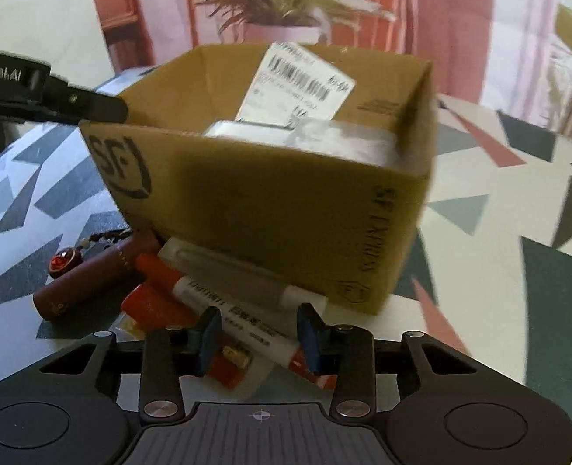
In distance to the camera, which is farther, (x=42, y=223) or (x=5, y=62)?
(x=42, y=223)

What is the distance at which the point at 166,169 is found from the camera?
16.3 cm

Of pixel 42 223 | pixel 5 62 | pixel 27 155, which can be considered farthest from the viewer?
pixel 27 155

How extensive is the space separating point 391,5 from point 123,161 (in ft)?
1.372

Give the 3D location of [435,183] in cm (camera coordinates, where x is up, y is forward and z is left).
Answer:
(4.3, 26.5, -13.2)

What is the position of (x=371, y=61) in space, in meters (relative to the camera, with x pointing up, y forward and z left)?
(0.129, 0.217, -0.067)

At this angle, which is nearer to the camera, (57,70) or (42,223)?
(42,223)

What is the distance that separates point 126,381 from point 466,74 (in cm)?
52.4

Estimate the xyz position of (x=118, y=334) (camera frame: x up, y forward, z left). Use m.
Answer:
(-0.064, 0.178, 0.104)

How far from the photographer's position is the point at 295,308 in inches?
6.94

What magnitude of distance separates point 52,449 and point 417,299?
19.4cm

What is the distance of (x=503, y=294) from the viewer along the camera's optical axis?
18.2cm

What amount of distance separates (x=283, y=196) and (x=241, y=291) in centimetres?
7.0

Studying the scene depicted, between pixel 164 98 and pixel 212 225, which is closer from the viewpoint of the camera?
pixel 212 225

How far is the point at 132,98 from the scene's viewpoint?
210mm

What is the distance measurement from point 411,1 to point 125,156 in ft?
1.388

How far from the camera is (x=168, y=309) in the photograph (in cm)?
17.5

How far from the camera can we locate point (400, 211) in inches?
4.92

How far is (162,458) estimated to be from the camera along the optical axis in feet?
0.135

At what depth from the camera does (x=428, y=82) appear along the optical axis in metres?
0.183

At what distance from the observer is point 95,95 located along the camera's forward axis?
157 millimetres

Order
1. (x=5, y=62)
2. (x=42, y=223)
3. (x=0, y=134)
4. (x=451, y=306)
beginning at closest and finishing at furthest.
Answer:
(x=5, y=62) → (x=451, y=306) → (x=42, y=223) → (x=0, y=134)

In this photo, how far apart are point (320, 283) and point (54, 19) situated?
1.395 meters
